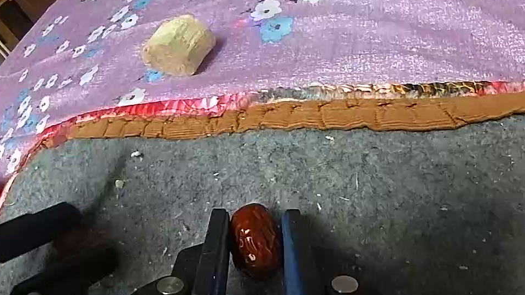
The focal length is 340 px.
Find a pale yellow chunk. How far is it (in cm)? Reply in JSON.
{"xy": [178, 44], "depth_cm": 20.2}
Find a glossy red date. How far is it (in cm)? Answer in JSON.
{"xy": [254, 242], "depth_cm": 11.2}
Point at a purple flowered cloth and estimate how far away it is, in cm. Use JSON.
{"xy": [411, 20], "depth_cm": 17.6}
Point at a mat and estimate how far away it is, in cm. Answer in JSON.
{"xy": [438, 196], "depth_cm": 11.3}
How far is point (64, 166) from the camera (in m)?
0.201
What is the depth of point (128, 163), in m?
0.181
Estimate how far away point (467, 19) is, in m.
0.159
